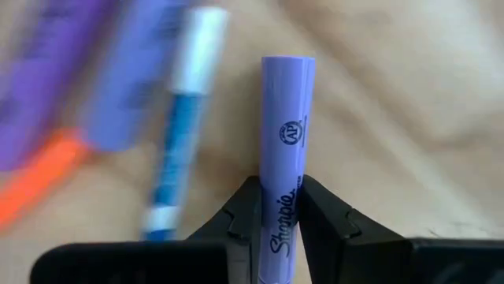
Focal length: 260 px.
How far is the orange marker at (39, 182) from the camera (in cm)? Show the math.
Real span ≈ 1.4 cm
Edges: (26, 168), (49, 192)
Span in the image = sqrt((49 - 26)^2 + (192 - 168)^2) = 33 px
Distance from the camera = focal length * real span / span in the image = 260 * 1.4 / 33 = 11.0 cm
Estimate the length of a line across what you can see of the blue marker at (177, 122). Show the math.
Real span ≈ 1.4 cm
Edges: (166, 119), (199, 128)
Span in the image = sqrt((199 - 166)^2 + (128 - 119)^2) = 34 px
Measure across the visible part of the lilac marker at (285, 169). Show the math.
Real span ≈ 1.5 cm
Edges: (260, 169), (303, 170)
Span in the image = sqrt((303 - 260)^2 + (170 - 169)^2) = 43 px
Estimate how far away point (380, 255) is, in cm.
4.5
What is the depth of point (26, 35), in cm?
9.4
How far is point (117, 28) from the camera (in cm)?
9.1
